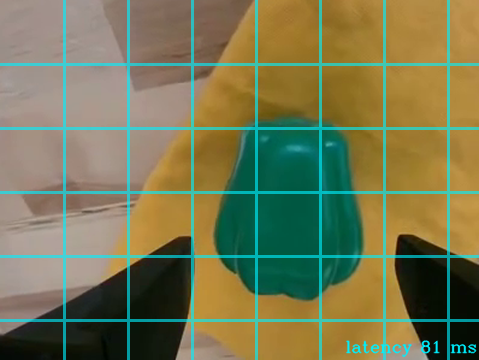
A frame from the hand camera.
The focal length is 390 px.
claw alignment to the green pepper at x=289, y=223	3 millimetres to the left / 7 millimetres up.
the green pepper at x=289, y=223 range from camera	111 millimetres.
